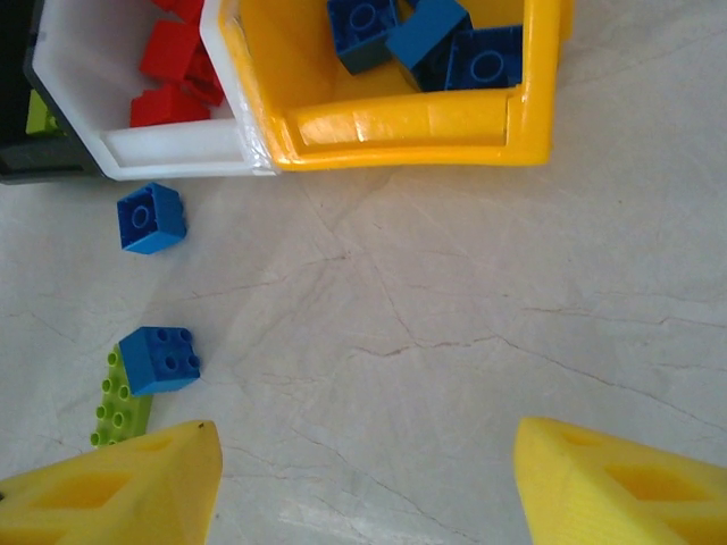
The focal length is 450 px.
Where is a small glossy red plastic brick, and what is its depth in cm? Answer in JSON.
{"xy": [167, 105], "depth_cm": 24.4}
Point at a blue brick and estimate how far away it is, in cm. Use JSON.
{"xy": [152, 226], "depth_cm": 25.9}
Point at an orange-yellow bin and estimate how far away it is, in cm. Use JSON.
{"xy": [324, 118], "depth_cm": 18.6}
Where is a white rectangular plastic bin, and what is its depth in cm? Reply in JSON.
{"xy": [92, 40], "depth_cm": 23.8}
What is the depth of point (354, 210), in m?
0.225
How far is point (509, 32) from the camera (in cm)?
17.5
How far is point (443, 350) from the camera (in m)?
0.197
